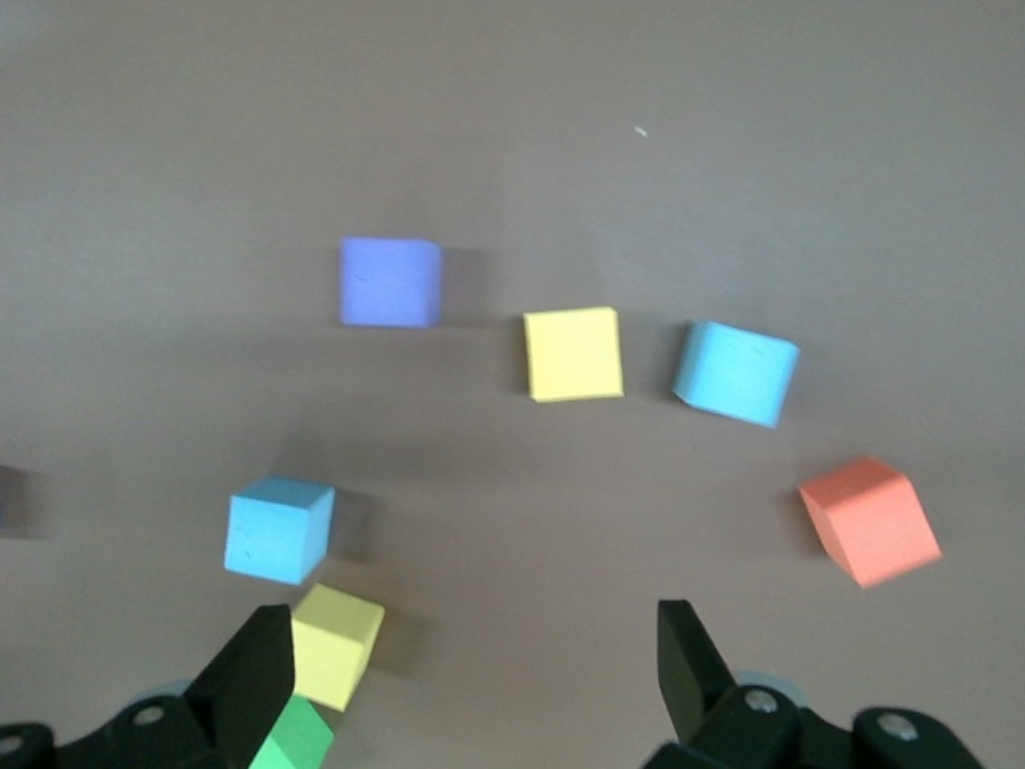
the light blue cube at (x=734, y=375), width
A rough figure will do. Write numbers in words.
seventy-four millimetres

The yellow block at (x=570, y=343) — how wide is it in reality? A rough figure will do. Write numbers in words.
sixty-two millimetres

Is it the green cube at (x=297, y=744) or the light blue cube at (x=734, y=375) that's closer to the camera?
the light blue cube

